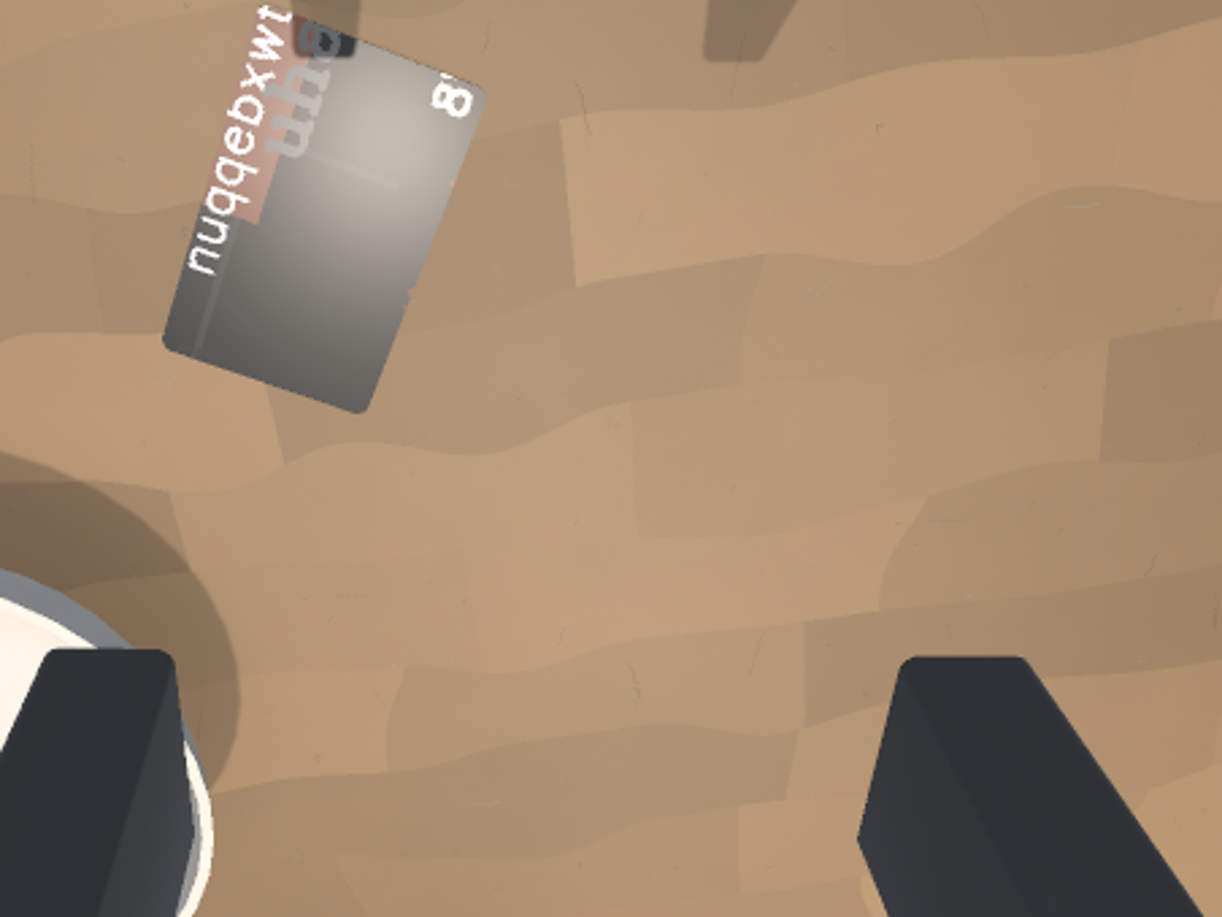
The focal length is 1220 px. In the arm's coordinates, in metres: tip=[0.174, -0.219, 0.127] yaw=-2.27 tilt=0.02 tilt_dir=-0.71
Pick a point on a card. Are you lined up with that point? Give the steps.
Card: at (320, 209)
Going straight down, the gripper lands at: (473, 203)
Error right in the image ≈ -0.036 m
Error up in the image ≈ -0.002 m
Image right, in the arm's axes = (cos(yaw), sin(yaw)) = (cos(-2.27), sin(-2.27)) = (-0.644, -0.765)
Image up, in the arm's axes = (-sin(yaw), cos(yaw)) = (0.765, -0.644)
Move = error right · image right + error up · image up = -0.036 · (-0.644, -0.765) + (-0.002) · (0.765, -0.644) = (0.022, 0.029) m
Target = tip + move = (0.174, -0.219) + (0.022, 0.029) = (0.196, -0.190) m
Distance to move = √(0.022² + 0.029²) = 0.036 m
Lined up (within 0.02 m)? 0.036 ≥ 0.02, so no
